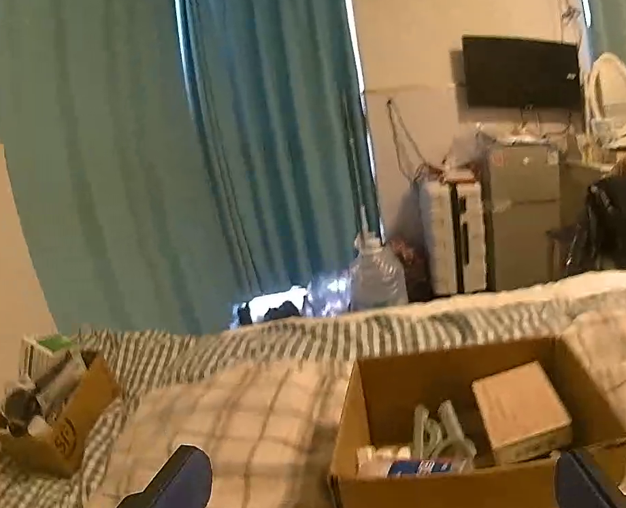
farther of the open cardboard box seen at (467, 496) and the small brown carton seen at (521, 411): The small brown carton.
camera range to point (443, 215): 195 centimetres.
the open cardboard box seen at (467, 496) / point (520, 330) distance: 36 centimetres.
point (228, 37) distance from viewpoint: 223 centimetres.
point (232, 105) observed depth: 233 centimetres.
